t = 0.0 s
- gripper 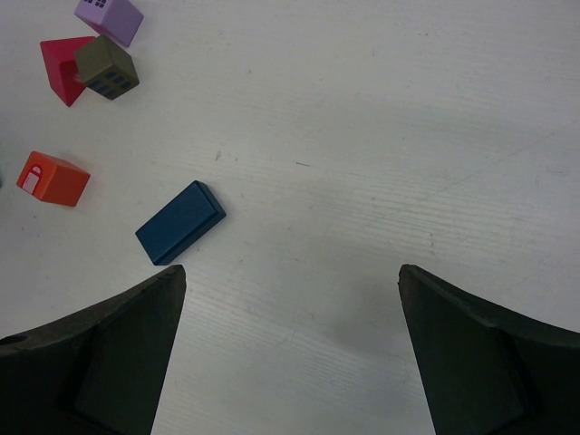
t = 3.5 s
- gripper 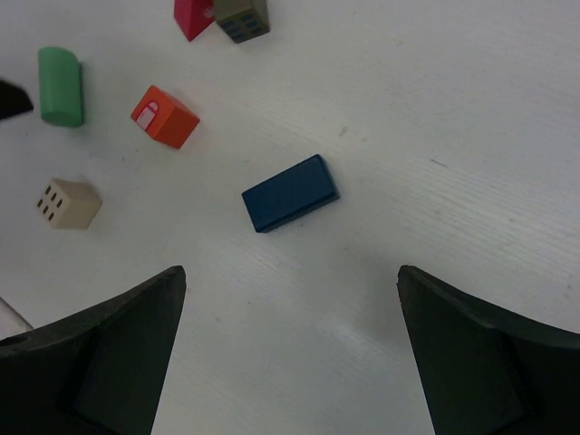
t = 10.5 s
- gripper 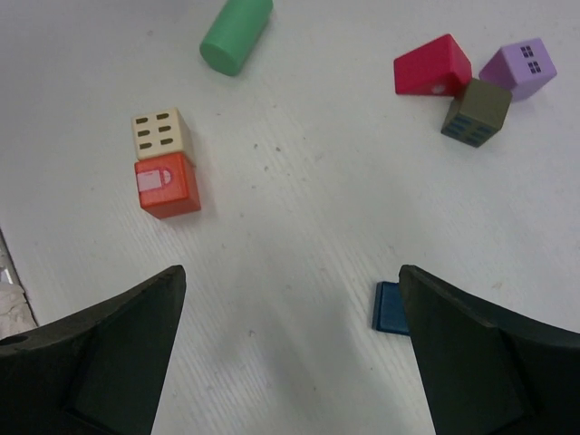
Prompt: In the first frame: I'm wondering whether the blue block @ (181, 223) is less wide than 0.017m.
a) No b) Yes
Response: a)

